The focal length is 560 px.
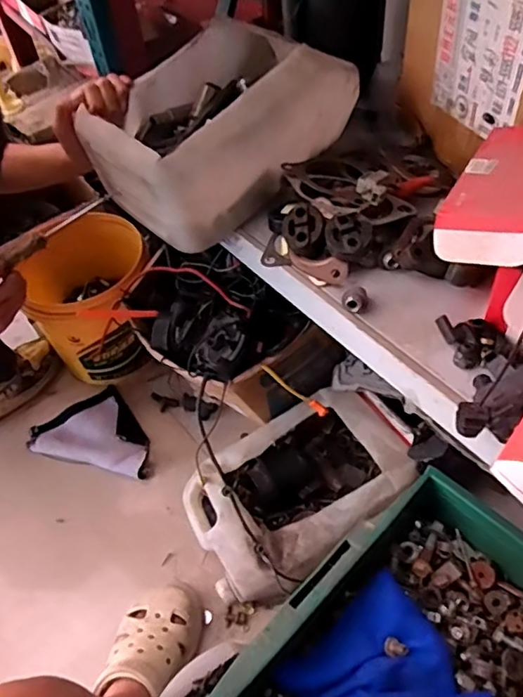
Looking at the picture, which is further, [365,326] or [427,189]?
[427,189]

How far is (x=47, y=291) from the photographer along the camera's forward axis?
1.230 metres

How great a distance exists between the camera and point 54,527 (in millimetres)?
980

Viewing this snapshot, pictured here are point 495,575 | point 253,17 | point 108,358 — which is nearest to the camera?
point 495,575

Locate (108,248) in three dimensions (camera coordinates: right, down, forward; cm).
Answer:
(-33.4, -21.9, 122.3)

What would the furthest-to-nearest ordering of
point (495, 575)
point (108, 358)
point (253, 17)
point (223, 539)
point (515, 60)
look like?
point (108, 358), point (253, 17), point (223, 539), point (495, 575), point (515, 60)

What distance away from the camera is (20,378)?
1.102 m

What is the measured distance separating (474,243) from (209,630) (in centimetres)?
69.2

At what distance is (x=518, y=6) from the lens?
534 millimetres

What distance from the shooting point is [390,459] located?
84.8 cm

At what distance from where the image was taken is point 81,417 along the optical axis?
3.574ft

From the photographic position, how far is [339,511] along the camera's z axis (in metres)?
0.828

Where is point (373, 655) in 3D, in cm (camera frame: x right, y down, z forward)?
(11.7, 31.9, 58.2)

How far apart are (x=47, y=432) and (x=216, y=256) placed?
19.70 inches

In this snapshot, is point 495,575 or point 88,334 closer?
point 495,575

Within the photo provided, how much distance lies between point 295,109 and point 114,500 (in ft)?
2.379

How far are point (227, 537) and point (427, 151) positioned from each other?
63.5cm

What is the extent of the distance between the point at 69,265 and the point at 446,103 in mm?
835

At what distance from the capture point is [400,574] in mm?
649

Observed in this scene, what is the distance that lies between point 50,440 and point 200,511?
1.116 feet

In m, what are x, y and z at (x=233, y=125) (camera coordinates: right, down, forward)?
(-0.032, -0.257, 0.644)

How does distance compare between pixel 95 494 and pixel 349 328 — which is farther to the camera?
pixel 95 494

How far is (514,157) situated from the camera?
55.6 cm
